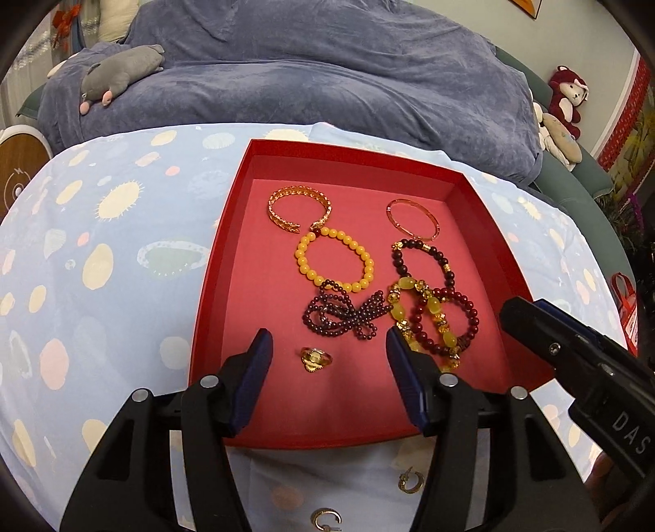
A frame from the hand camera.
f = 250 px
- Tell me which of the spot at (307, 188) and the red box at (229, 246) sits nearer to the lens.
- It's the red box at (229, 246).
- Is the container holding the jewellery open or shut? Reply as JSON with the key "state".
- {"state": "open"}
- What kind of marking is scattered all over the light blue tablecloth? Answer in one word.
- Spots
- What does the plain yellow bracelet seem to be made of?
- It seems to be made of round yellow beads strung together.
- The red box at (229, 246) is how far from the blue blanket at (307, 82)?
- Somewhere around 73.3 cm.
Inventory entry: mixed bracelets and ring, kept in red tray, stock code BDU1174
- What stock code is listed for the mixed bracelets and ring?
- Stock code BDU1174
